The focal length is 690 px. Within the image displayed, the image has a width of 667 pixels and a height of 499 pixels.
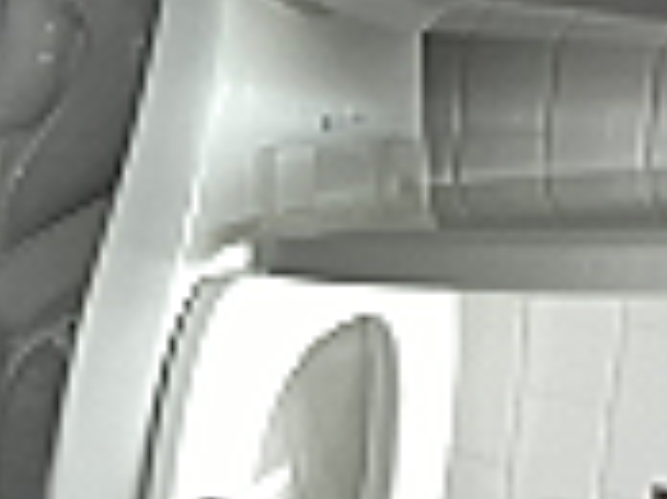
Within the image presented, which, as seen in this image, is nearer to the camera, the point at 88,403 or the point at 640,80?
the point at 88,403

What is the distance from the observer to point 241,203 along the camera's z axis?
348 millimetres

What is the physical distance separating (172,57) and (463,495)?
54.5 cm

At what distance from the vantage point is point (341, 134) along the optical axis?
1.401ft

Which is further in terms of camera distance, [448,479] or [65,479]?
[448,479]

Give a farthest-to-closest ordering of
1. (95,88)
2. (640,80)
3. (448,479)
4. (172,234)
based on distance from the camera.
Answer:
(448,479) → (640,80) → (95,88) → (172,234)

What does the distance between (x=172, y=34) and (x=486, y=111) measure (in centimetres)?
38.6

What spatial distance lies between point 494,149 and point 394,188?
0.651ft

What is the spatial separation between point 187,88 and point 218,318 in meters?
0.11

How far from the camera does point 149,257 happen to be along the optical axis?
0.33 m

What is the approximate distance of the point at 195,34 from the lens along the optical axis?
33.2cm

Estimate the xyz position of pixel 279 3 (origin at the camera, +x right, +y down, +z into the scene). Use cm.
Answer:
(-2.8, -12.9, 36.3)

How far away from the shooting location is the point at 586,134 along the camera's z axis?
60.9cm

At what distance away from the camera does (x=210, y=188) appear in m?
0.33

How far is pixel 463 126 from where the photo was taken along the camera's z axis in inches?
26.02

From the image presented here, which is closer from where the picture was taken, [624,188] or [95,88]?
[95,88]

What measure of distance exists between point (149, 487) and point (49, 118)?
1.037ft

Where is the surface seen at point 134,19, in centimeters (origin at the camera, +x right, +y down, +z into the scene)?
(-13.2, -15.3, 45.4)

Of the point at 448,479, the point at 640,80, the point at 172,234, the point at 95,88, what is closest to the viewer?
the point at 172,234

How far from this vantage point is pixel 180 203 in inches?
12.84

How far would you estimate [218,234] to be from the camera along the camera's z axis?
337mm

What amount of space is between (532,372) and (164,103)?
0.46 m

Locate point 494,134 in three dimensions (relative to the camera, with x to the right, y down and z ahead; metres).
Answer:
(0.150, -0.108, 0.648)
